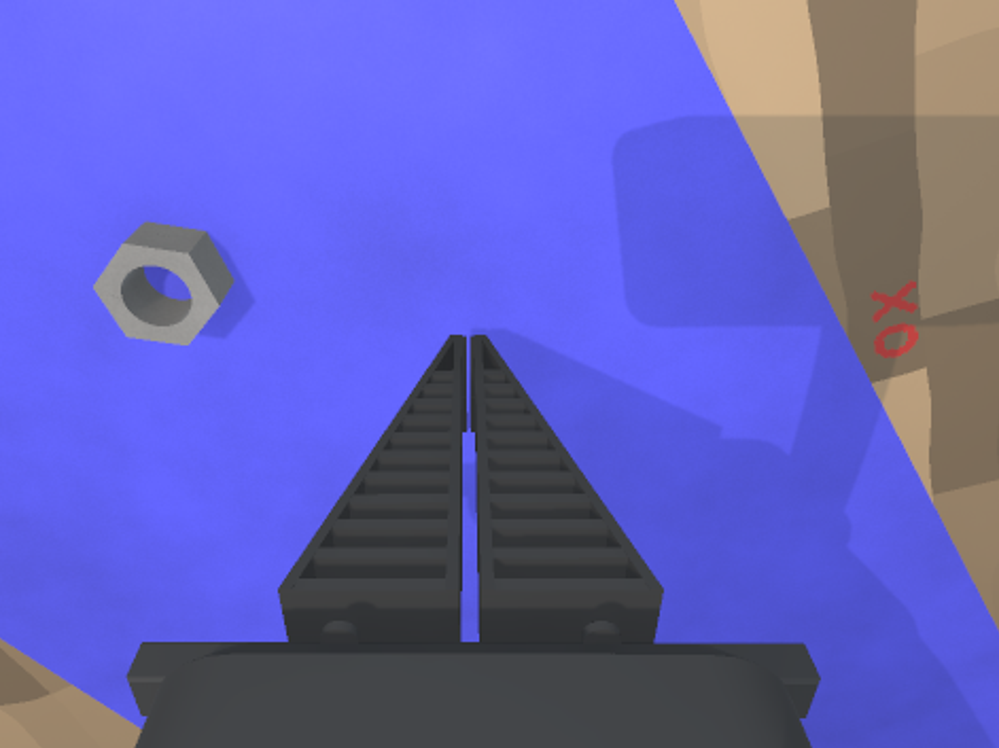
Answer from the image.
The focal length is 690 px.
| gripper move toward the nut at (153, 306) | 79 mm left; 9 mm up; 6 mm forward |
| jaws-to-surface at (919, 632) translation | 161 mm right; 128 mm down; 16 mm forward |
| remaining stroke from the fingertips to the surface at (709, 113) | 16 mm |
| the surface at (709, 113) left or right of hand | Right |
| Wrist-cam up/down from the gripper axis toward the surface at (709, 113) | Up |
